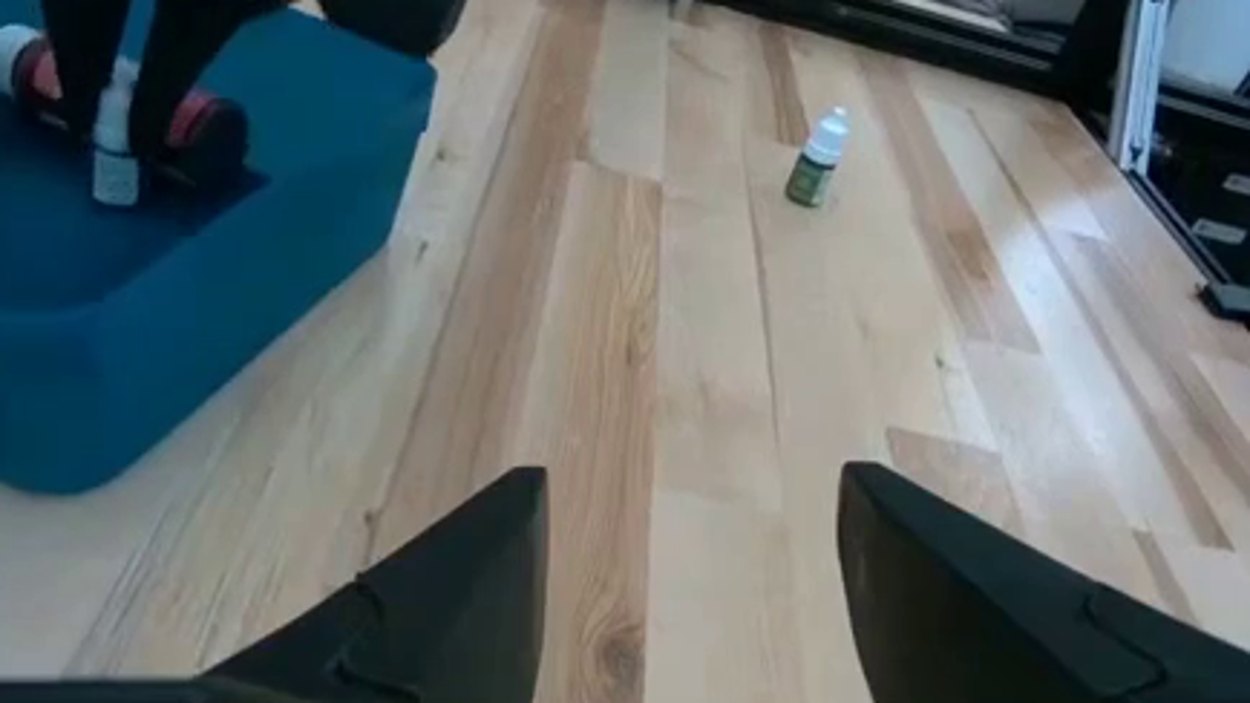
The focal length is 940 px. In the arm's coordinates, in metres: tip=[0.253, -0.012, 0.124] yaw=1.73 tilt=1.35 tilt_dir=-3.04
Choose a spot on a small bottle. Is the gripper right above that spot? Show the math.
Small bottle: at (805, 191)
Spot straight below the gripper: below the image
Gap right in the image ≈ 0.110 m
Gap up in the image ≈ 0.354 m
Image right, in the arm's axes = (cos(yaw), sin(yaw)) = (cos(1.73), sin(1.73)) = (-0.159, 0.987)
Image up, in the arm's axes = (-sin(yaw), cos(yaw)) = (-0.987, -0.159)
Move = gap right × image right + gap up × image up = 0.110 × (-0.159, 0.987) + 0.354 × (-0.987, -0.159) = (-0.367, 0.052) m
New position = tip + move = (0.253, -0.012) + (-0.367, 0.052) = (-0.114, 0.040) m
Length of the move = √((-0.367)² + 0.052²) = 0.371 m
Lined up (within 0.02 m)? 0.371 ≥ 0.02, so no
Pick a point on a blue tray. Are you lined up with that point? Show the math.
Blue tray: at (44, 364)
Spot straight below the gripper: below the image
Gap right in the image ≈ -0.122 m
Gap up in the image ≈ 0.086 m
Image right, in the arm's axes = (cos(yaw), sin(yaw)) = (cos(1.73), sin(1.73)) = (-0.159, 0.987)
Image up, in the arm's axes = (-sin(yaw), cos(yaw)) = (-0.987, -0.159)
Move = gap right × image right + gap up × image up = -0.122 × (-0.159, 0.987) + 0.086 × (-0.987, -0.159) = (-0.065, -0.134) m
New position = tip + move = (0.253, -0.012) + (-0.065, -0.134) = (0.188, -0.146) m
Length of the move = √((-0.065)² + (-0.134)²) = 0.149 m
Lined up (within 0.02 m)? 0.149 ≥ 0.02, so no
